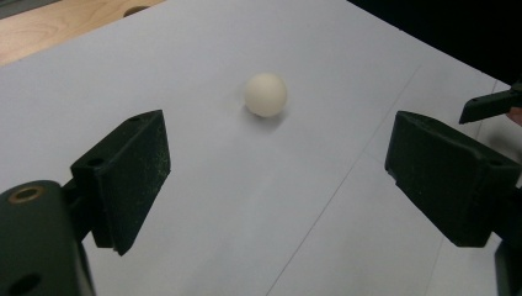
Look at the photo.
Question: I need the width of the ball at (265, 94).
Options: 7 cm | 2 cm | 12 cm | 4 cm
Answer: 4 cm

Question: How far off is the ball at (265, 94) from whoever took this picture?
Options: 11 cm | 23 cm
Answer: 23 cm

